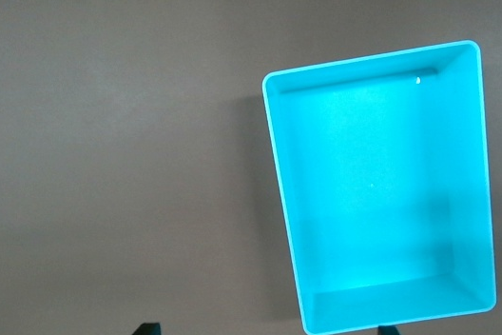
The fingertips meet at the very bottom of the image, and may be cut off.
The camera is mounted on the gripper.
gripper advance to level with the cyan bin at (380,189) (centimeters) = 35.6
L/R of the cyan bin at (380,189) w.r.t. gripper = right
